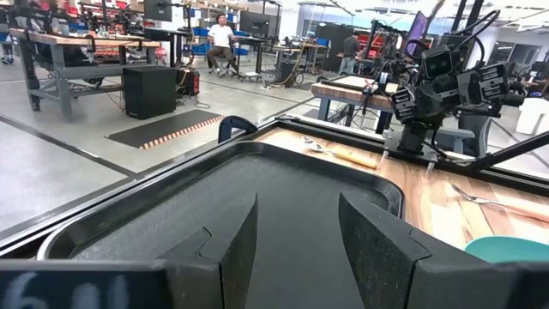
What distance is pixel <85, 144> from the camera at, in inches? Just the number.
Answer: 97.7
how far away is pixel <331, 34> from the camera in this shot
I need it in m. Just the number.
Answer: 5.255
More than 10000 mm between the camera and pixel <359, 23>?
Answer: no
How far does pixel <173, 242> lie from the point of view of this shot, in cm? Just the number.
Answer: 33.4
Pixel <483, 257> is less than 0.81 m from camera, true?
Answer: yes
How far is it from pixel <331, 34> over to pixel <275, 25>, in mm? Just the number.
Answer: 1131
